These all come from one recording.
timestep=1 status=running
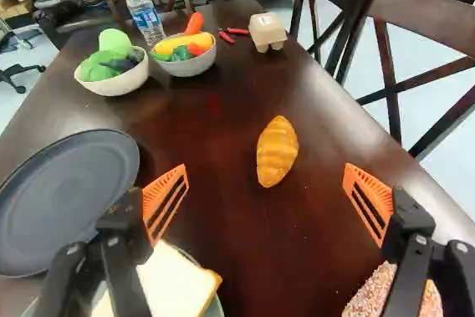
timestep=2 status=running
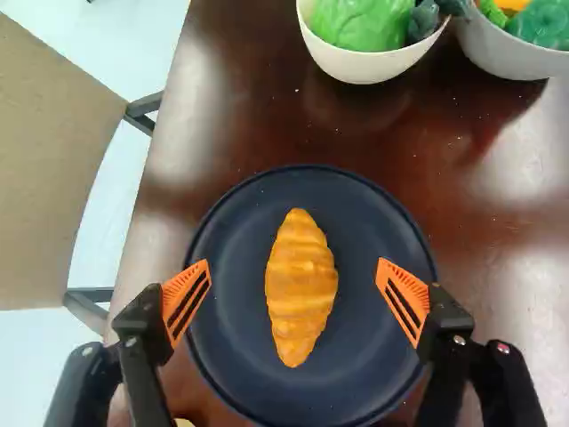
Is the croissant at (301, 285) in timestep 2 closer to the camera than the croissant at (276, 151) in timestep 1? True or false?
true

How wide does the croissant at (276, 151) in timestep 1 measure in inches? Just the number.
2.7

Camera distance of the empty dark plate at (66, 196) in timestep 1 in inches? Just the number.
12.8

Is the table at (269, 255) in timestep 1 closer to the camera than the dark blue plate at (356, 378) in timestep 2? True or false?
false

